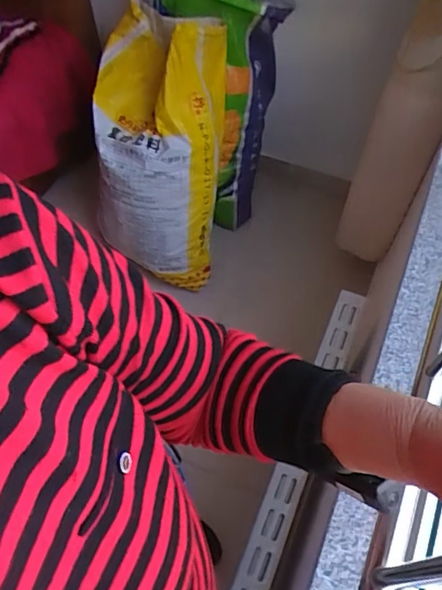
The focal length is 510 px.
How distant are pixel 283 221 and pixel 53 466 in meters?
1.73

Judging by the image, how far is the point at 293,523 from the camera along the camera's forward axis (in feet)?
2.81

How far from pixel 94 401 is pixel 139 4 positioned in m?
1.21

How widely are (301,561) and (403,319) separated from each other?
0.44 meters

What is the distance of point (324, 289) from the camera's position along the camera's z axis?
1910mm

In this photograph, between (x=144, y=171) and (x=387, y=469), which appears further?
(x=144, y=171)

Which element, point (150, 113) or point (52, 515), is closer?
point (52, 515)

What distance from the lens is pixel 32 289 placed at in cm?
24.3

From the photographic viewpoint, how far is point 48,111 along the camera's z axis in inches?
66.23

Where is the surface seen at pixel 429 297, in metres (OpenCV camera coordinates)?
(0.367, 0.005, 0.886)

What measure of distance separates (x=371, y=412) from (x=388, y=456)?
30 mm

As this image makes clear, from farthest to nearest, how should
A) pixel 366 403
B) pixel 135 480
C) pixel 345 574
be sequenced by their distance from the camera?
pixel 345 574
pixel 366 403
pixel 135 480

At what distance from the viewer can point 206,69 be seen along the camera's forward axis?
4.127 feet

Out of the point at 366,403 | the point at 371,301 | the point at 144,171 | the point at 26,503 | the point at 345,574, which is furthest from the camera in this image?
the point at 371,301

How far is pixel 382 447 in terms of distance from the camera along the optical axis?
1.000ft

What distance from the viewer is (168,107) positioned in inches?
51.55

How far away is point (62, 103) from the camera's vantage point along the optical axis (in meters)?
1.67

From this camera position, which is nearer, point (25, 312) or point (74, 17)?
point (25, 312)

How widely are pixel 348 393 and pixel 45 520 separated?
0.20m

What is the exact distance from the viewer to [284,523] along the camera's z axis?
0.90 meters

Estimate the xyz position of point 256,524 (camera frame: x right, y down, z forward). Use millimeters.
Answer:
(63, 407, 888)

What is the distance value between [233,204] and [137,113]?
1.509 ft

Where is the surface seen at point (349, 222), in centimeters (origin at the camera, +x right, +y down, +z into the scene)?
(44.0, -24.9, 174.3)
